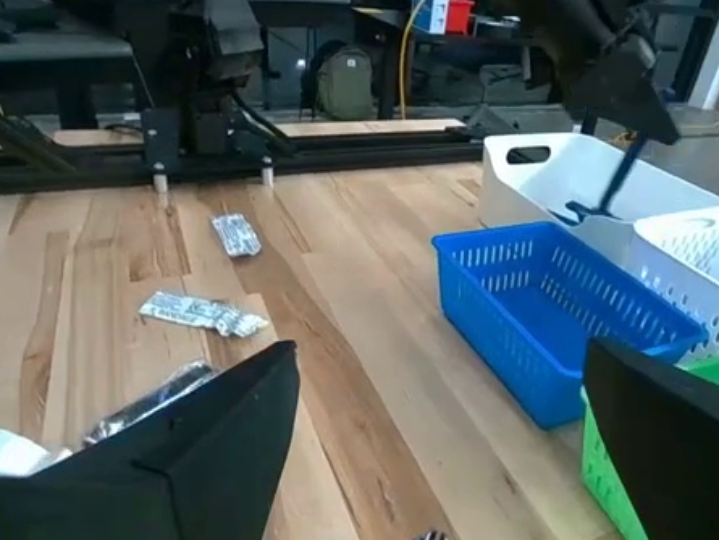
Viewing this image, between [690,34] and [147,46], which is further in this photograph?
[690,34]

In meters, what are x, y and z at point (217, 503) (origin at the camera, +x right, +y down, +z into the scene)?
(-0.018, 0.031, 0.070)

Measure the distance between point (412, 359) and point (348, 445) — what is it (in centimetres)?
8.2

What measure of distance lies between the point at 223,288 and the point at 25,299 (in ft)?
0.428

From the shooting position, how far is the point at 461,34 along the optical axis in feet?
7.013

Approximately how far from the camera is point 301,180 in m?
0.586

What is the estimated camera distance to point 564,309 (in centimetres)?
39.1

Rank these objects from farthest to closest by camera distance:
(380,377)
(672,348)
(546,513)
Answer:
1. (380,377)
2. (672,348)
3. (546,513)

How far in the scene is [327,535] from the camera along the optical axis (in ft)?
0.786

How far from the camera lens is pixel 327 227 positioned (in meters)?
0.497

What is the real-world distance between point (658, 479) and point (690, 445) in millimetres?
11

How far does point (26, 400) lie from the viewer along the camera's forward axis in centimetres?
30.0

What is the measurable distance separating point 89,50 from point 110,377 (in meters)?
0.640

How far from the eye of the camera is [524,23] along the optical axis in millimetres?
358

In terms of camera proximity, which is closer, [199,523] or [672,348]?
[199,523]

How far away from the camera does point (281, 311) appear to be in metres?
0.382

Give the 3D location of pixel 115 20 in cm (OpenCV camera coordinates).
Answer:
(-35.5, -36.5, 78.9)

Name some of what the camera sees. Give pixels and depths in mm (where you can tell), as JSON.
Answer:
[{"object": "white tray", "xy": [529, 157], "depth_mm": 539}, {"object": "stick", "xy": [624, 168]}]
